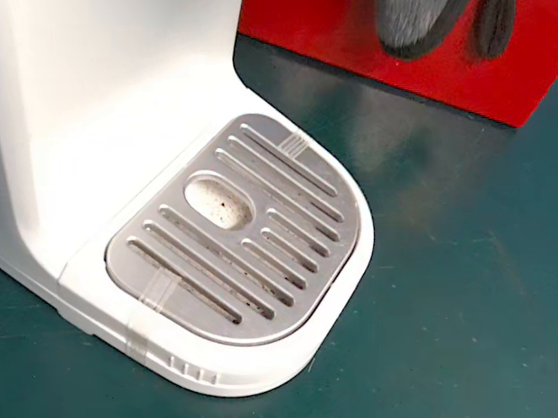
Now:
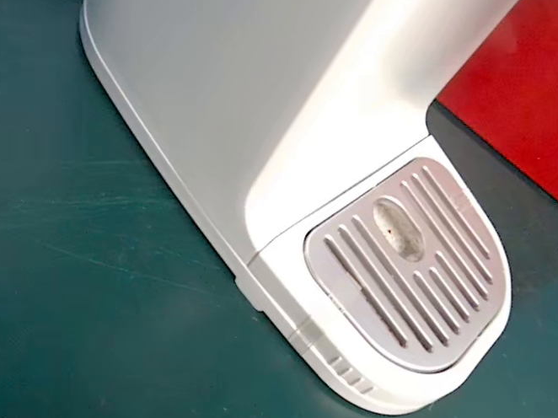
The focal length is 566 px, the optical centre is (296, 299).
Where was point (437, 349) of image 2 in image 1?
[280, 313]
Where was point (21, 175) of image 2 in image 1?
out of view
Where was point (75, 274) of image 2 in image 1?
out of view
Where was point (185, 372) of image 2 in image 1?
out of view
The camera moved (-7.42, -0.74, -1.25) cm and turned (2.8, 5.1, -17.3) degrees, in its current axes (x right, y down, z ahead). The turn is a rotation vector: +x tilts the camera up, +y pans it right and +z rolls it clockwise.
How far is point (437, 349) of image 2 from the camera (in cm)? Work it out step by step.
In image 1: (280, 313)
Lens distortion: small
With the camera's turn undone = (280, 313) rotated by (-2.8, -5.1, 17.3) degrees = (222, 327)
Disparity in x = 222 - 437 = -215 px
Pixels from centre = 222 - 296 = -74 px
Depth = (focal length · move right - pixels from centre · move ahead) / disparity = (566 · (-7.42) - (-74) · (-1.25)) / (-215) = (-4199.72 - 92.5) / (-215) = -4292.22 / (-215) = 20.0 cm
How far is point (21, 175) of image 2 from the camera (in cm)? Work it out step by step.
In image 1: out of view, so can't triangulate
Depth by eye ≈ 17.3 cm
